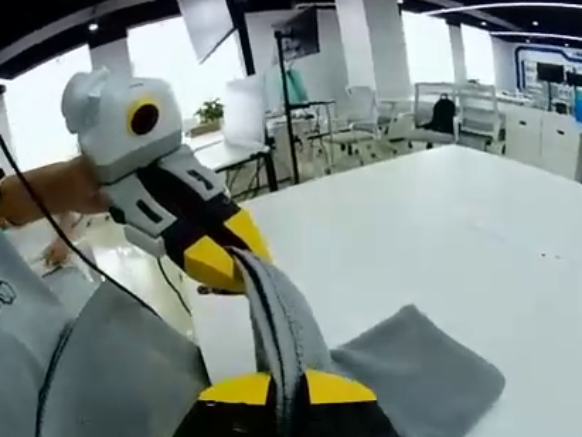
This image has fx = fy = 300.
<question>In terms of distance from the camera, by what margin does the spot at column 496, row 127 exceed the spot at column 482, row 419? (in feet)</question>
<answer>6.9 feet</answer>
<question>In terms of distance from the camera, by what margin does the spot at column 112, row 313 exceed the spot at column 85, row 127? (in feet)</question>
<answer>0.4 feet</answer>
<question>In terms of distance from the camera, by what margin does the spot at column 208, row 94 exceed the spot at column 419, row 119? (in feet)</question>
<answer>5.1 feet</answer>
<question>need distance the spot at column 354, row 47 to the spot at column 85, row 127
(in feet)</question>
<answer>16.4 feet</answer>
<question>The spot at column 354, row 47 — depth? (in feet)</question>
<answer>13.8 feet</answer>
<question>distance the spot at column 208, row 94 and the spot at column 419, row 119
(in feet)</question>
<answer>10.7 feet</answer>
